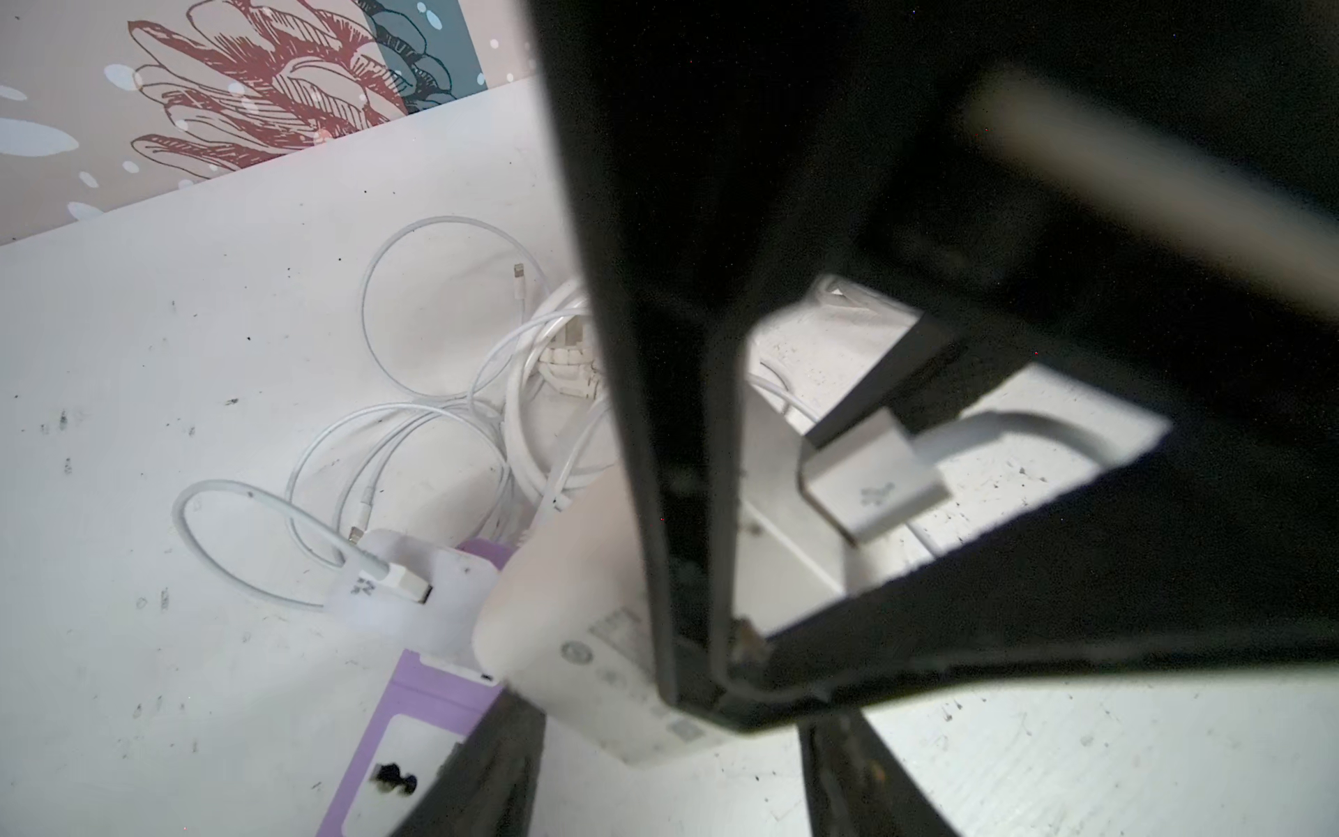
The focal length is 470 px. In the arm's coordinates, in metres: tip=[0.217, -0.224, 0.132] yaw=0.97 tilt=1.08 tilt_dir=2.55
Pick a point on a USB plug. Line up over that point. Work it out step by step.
USB plug: pixel (872, 478)
Where the gripper would land: (662, 680)
Error right in the image ≈ 0.028 m
Error up in the image ≈ 0.014 m
Image right, in the arm's axes = (cos(yaw), sin(yaw)) = (cos(0.97), sin(0.97)) = (0.565, 0.825)
Image up, in the arm's axes = (-sin(yaw), cos(yaw)) = (-0.825, 0.565)
Move = error right × image right + error up × image up = 0.028 × (0.565, 0.825) + 0.014 × (-0.825, 0.565) = (0.004, 0.031) m
Goal = tip + move = (0.217, -0.224) + (0.004, 0.031) = (0.221, -0.193) m
Length of the move = √(0.004² + 0.031²) = 0.031 m
Already lined up (within 0.02 m)? 0.031 ≥ 0.02, so no
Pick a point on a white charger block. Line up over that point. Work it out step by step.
White charger block: pixel (579, 653)
Where the gripper would land: (662, 680)
Error right in the image ≈ -0.012 m
Error up in the image ≈ -0.001 m
Image right, in the arm's axes = (cos(yaw), sin(yaw)) = (cos(0.97), sin(0.97)) = (0.565, 0.825)
Image up, in the arm's axes = (-sin(yaw), cos(yaw)) = (-0.825, 0.565)
Move = error right × image right + error up × image up = -0.012 × (0.565, 0.825) + (-0.001) × (-0.825, 0.565) = (-0.006, -0.010) m
Goal = tip + move = (0.217, -0.224) + (-0.006, -0.010) = (0.211, -0.234) m
Length of the move = √((-0.006)² + (-0.010)²) = 0.012 m
Already lined up (within 0.02 m)? 0.012 < 0.02, so yes
